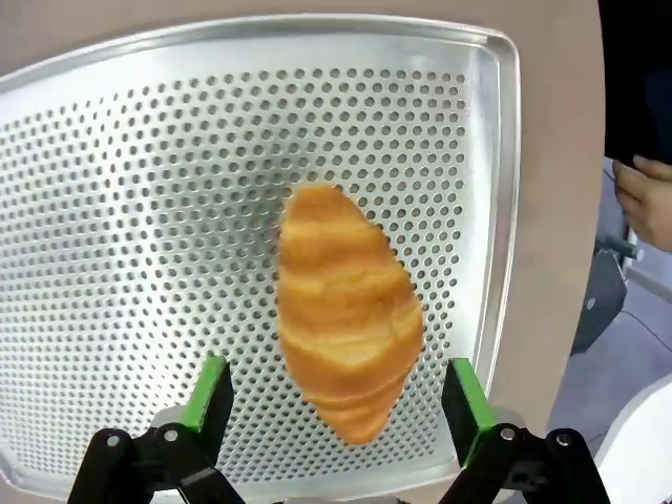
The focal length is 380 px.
I'm checking: the spot at column 525, row 466 further than 2.4 in from the camera?
(A) No
(B) Yes
Answer: (B)
I'm checking: the spot at column 612, row 187 further than 110 in from the camera?
(A) Yes
(B) No
Answer: (B)
I'm checking: the spot at column 192, row 84 further than 10 in from the camera?
(A) No
(B) Yes
Answer: (A)
I'm checking: the spot at column 519, row 134 further than 5 in from the camera?
(A) No
(B) Yes
Answer: (B)
I'm checking: the spot at column 470, row 45 further than 5 in from the camera?
(A) Yes
(B) No
Answer: (A)
I'm checking: the spot at column 51, row 175 further than 2.8 in from the camera?
(A) Yes
(B) No
Answer: (A)
depth from camera for the spot at column 502, row 465
(A) 3.0 in
(B) 4.6 in
Answer: (A)
